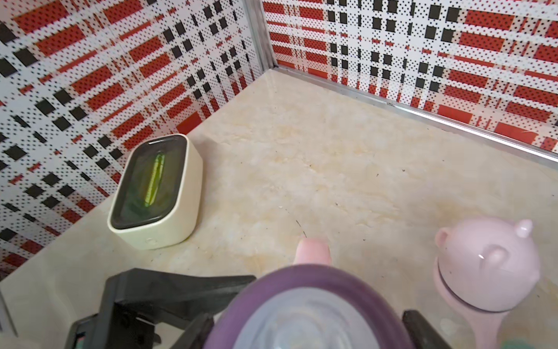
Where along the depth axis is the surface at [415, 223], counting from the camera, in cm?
It's 39.6 cm away.
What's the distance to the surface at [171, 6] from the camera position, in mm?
Depth: 584 mm.
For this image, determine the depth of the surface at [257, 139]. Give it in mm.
The surface at [257, 139] sits about 595 mm away.
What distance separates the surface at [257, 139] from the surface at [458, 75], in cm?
42.4 cm or so.
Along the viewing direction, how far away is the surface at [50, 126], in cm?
It's roughly 51.7 cm from the lens.
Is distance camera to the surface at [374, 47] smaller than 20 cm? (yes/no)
no
